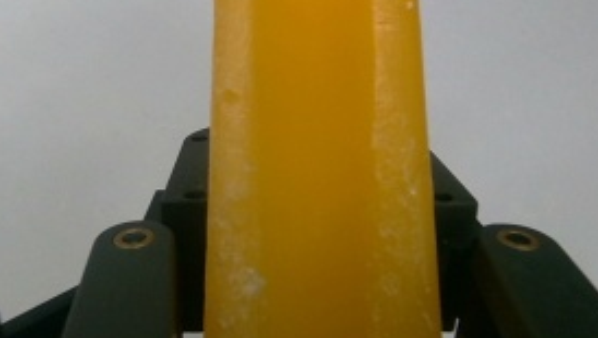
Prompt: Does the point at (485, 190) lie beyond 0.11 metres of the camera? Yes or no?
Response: Yes

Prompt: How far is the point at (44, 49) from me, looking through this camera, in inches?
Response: 8.6 inches

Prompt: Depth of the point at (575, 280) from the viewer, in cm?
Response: 6.9 centimetres

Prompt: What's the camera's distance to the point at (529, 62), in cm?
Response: 26.2 centimetres

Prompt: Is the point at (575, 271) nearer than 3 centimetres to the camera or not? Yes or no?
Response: No

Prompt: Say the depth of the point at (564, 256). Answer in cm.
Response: 7.4 centimetres

